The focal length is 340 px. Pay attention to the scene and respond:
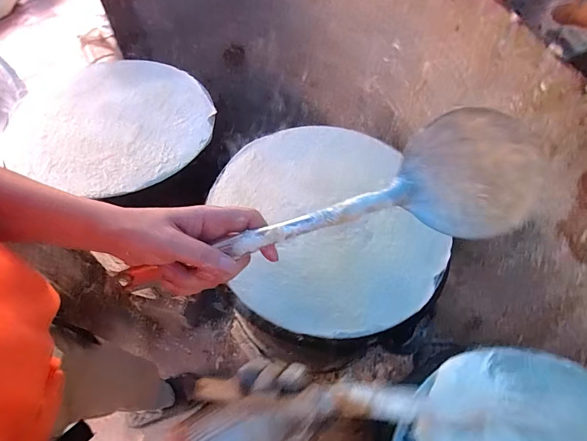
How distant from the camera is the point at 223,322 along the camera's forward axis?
125.3cm

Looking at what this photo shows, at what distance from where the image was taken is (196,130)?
62.5 cm

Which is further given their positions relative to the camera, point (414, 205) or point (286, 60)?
point (286, 60)

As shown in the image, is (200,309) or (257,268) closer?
(257,268)

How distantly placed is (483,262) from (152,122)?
810 millimetres

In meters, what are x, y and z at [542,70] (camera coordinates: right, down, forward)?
(0.393, -0.237, 0.555)

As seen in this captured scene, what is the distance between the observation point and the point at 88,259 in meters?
1.153

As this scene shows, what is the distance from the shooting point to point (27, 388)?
240 mm

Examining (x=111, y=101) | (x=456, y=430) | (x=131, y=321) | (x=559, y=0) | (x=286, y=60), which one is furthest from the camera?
(x=131, y=321)

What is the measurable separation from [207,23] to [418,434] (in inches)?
41.54

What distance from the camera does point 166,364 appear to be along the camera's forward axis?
3.834 ft

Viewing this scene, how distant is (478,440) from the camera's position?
37.8 cm

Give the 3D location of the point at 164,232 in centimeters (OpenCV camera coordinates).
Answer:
(-9.9, 0.9, 25.2)

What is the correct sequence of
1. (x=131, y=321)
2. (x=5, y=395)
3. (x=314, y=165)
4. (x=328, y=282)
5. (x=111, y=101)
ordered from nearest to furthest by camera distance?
(x=5, y=395) → (x=328, y=282) → (x=314, y=165) → (x=111, y=101) → (x=131, y=321)

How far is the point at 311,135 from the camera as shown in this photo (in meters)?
0.616

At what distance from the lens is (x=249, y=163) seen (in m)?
0.575

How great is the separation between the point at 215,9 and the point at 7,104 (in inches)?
24.76

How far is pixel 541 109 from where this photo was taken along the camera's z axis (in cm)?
56.1

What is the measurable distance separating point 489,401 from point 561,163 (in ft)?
1.327

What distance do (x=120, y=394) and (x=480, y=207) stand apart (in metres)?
0.805

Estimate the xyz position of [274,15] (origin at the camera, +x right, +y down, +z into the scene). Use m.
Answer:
(-0.060, -0.599, 0.983)

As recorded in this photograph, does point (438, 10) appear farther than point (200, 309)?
No

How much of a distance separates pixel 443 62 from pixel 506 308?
59.4 centimetres
